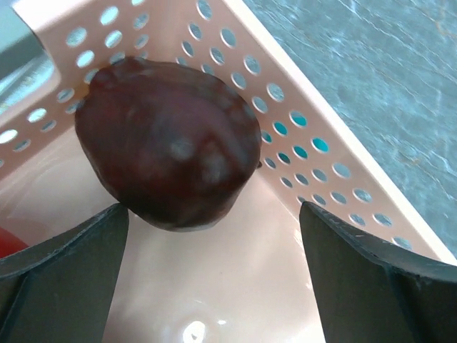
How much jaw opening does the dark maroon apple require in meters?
From the image, the width of the dark maroon apple is estimated at 0.079 m.
